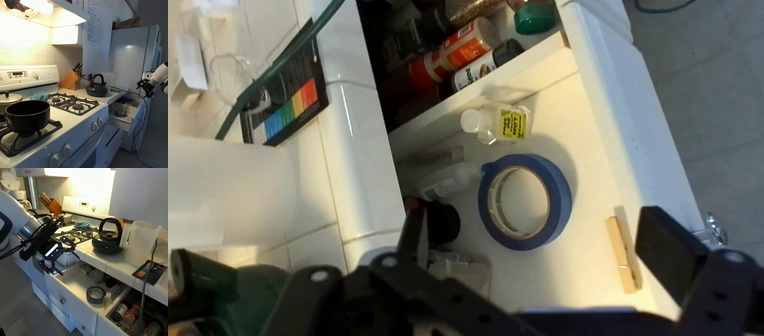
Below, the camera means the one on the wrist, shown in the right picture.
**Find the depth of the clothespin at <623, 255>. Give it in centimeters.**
About 37.2 centimeters.

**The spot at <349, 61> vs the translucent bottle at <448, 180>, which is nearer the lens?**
The spot at <349, 61>.

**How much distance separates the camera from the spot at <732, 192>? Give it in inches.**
About 37.0 inches.

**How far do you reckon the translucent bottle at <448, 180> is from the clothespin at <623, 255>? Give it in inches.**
About 8.4 inches.

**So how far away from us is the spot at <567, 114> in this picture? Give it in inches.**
About 16.4 inches.

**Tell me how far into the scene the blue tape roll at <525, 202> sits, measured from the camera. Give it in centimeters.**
About 45.3 centimeters.

